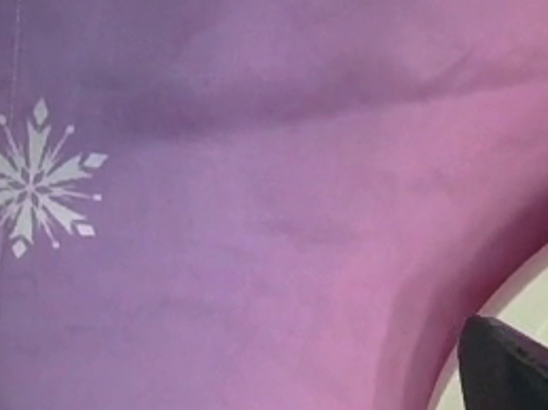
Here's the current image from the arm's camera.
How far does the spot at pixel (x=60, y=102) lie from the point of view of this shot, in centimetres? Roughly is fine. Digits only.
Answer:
21
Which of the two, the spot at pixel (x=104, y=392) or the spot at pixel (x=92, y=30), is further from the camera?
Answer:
spot at pixel (x=104, y=392)
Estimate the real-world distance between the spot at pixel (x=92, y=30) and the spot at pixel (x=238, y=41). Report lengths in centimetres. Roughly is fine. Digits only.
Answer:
4
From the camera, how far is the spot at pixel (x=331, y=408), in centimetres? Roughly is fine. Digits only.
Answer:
28
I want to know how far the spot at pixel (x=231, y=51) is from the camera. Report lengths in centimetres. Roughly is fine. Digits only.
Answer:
22
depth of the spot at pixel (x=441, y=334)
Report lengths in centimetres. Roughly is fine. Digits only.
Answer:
28
